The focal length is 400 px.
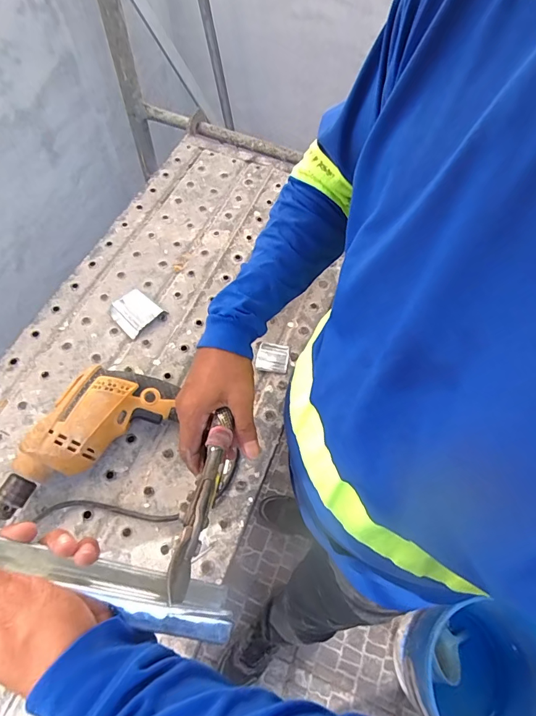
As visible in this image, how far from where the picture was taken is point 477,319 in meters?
0.20

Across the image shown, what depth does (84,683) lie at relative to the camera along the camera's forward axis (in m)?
0.21

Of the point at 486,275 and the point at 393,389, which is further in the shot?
the point at 393,389

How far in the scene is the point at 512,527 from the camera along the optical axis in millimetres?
191

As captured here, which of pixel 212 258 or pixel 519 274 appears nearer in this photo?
pixel 519 274

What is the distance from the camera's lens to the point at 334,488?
0.32m

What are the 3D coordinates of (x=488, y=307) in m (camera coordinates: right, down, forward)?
(0.105, -0.024, 0.190)

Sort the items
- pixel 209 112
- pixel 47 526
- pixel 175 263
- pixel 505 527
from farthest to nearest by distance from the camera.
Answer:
pixel 209 112, pixel 175 263, pixel 47 526, pixel 505 527

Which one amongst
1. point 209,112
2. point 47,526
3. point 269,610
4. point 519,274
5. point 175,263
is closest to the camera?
point 519,274

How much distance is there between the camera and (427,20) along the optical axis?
21.7cm

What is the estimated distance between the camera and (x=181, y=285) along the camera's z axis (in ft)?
2.16

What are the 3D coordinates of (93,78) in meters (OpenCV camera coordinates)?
(-0.406, -0.650, 0.925)

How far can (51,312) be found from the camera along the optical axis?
616 mm

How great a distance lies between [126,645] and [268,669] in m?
1.15

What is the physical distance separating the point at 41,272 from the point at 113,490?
0.69 m

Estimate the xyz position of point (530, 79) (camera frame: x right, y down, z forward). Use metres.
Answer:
(0.106, -0.112, 0.161)

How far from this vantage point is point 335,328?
315 mm

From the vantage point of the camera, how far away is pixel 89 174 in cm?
101.0

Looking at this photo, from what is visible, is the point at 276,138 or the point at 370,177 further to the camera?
the point at 276,138

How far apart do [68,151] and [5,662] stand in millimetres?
1010

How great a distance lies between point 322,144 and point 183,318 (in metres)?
0.34

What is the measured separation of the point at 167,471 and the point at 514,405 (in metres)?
0.43

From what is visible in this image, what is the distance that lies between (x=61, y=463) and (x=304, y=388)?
12.06 inches
